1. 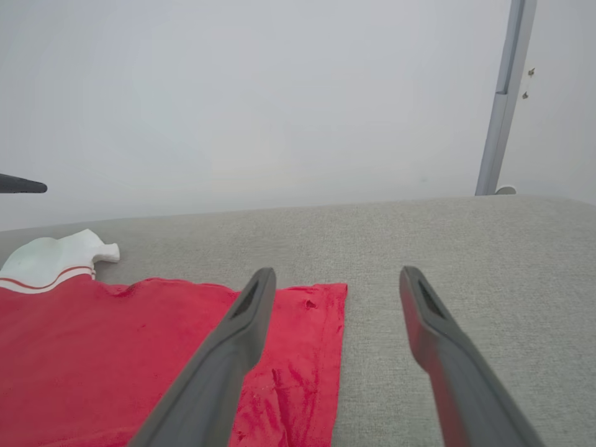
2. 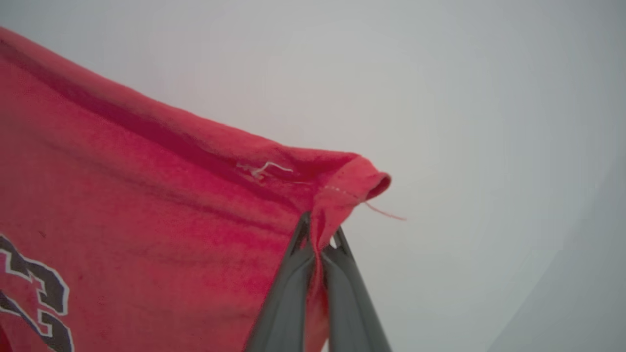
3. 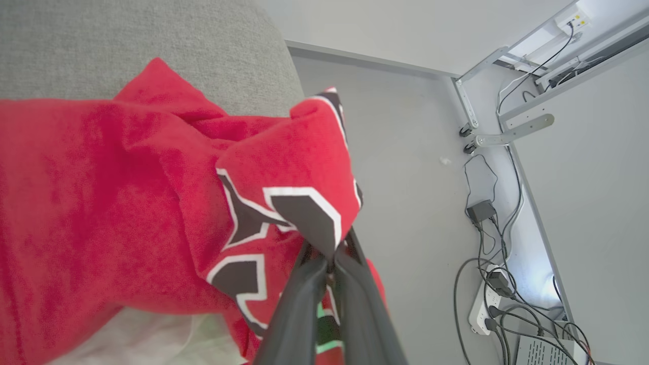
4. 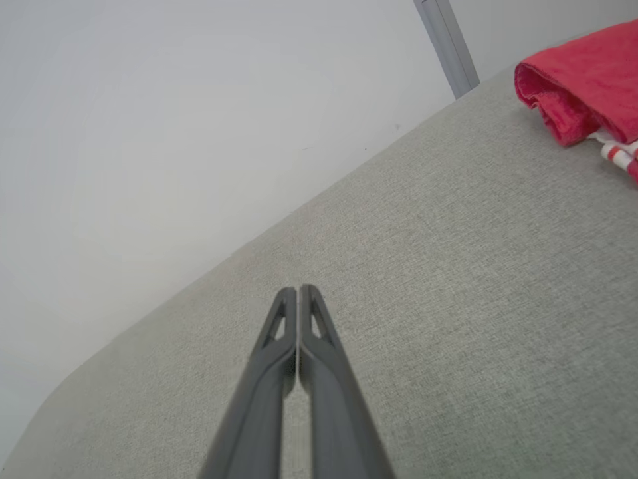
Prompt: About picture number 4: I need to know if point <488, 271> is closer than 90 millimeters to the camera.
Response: no

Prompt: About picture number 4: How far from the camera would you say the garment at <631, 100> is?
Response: 201 millimeters

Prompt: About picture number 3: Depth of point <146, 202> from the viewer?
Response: 123 millimeters

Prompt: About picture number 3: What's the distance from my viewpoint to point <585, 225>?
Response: 601 millimeters

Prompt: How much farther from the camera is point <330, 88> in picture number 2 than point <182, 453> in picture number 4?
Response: 94 millimeters

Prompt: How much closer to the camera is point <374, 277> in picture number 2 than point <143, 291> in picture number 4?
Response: 220 millimeters

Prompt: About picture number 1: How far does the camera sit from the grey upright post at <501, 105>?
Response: 508 millimeters

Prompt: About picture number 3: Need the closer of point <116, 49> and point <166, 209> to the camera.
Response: point <166, 209>

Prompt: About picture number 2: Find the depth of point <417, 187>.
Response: 362 millimeters

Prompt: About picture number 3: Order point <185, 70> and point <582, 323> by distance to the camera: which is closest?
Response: point <185, 70>

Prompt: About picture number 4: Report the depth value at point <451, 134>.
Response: 352 millimeters

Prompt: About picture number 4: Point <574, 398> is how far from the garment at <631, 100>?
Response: 178 millimeters

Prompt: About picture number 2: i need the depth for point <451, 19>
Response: 314 millimeters

